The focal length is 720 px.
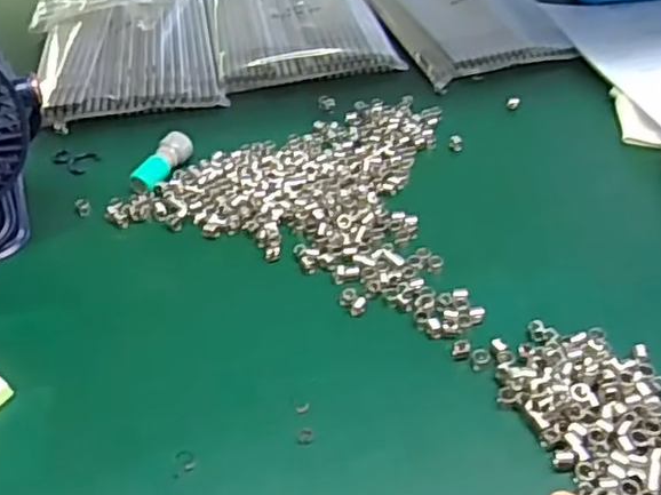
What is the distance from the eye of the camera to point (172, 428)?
1.401 ft

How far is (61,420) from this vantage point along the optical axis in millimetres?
434

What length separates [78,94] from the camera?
0.691m

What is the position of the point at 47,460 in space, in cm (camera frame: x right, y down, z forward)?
(-15.7, 11.8, 41.8)

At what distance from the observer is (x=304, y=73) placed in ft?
2.370

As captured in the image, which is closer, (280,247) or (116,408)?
(116,408)

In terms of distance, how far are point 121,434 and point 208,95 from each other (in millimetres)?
369

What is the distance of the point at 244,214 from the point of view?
554 millimetres

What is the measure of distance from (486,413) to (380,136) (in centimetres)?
28.7

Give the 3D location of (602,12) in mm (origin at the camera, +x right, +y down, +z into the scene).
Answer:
(321, -279, 823)

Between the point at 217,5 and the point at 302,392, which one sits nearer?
the point at 302,392

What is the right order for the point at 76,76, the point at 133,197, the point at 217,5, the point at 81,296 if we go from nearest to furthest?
the point at 81,296
the point at 133,197
the point at 76,76
the point at 217,5

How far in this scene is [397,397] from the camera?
17.13 inches

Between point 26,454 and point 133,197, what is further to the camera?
point 133,197

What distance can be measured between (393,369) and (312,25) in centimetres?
46.7

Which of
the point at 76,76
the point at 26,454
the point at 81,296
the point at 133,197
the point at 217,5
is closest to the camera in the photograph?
the point at 26,454

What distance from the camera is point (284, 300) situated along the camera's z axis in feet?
1.599

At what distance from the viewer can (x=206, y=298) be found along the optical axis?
0.493m

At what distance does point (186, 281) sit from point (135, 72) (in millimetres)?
301

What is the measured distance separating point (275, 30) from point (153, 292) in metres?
0.392

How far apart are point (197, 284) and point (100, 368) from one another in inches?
3.33

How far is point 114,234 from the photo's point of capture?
0.557 meters

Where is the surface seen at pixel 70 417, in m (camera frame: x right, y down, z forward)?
(-0.151, 0.098, 0.435)
